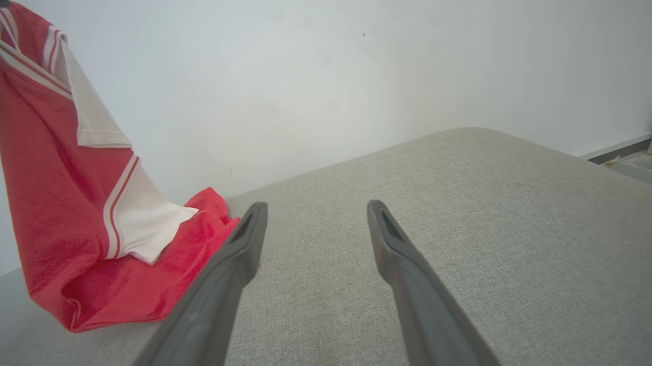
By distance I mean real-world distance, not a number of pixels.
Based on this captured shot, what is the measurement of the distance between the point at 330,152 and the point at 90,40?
53.5cm

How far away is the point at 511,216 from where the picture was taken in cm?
24.4

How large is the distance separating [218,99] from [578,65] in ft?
2.98

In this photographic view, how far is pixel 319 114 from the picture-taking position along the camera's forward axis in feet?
1.90

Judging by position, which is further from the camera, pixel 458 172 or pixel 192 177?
pixel 192 177

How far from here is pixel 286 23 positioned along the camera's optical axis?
493mm

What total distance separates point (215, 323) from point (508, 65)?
0.78m

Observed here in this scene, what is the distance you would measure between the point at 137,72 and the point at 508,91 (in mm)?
857

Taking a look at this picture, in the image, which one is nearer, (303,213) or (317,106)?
(303,213)

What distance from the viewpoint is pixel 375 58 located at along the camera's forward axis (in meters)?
0.55

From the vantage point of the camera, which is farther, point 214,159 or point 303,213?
point 214,159

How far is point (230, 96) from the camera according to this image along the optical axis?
53.5 centimetres

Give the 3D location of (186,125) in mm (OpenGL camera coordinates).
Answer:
(-308, 126, -546)

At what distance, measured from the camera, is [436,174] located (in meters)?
0.34

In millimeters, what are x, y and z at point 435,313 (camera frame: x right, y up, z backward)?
(27, -32, -61)

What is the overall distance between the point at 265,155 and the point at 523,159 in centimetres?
49.7

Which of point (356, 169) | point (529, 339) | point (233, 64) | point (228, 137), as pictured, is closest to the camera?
point (529, 339)

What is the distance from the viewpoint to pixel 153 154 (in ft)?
1.84

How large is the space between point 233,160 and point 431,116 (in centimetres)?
50.0

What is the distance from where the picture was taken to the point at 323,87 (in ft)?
1.82

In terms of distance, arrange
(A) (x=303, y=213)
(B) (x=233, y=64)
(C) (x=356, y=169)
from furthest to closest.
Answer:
1. (B) (x=233, y=64)
2. (C) (x=356, y=169)
3. (A) (x=303, y=213)

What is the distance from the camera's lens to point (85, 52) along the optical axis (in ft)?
1.50

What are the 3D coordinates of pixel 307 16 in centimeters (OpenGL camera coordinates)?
(-3.5, 33.4, -49.4)
